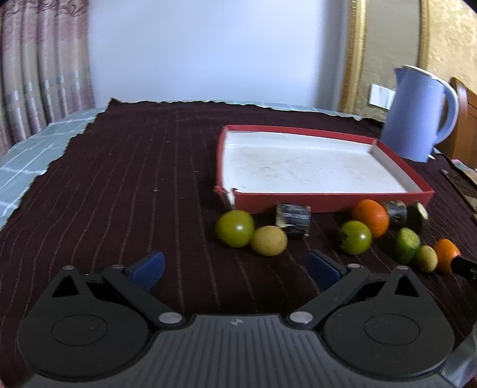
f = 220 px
> If someone named the wrong side of the green fruit at pixel x=234, y=228 for the blue kettle from the camera's view, which side would a correction say: right or left?
right
> Ranking the objects by how close they appear to the image's bottom edge, closest first, does the green fruit at pixel x=234, y=228 rank above the blue kettle?
yes
> To focus on the blue kettle instead of the green fruit at pixel x=234, y=228, should a photographer set the lens farther or nearer?
farther
> If the blue kettle slid into the green fruit at pixel x=234, y=228, which way would the green fruit at pixel x=234, y=228 get knocked from the camera's view, right or left?
left
> Cropping slivers off the image's upper edge, which object is lost sooner, the blue kettle or the green fruit at pixel x=234, y=228?
the blue kettle
> If the lens is focused on the green fruit at pixel x=234, y=228, should I tell the photographer to turn the focus farther or nearer to sharpen the blue kettle?
farther
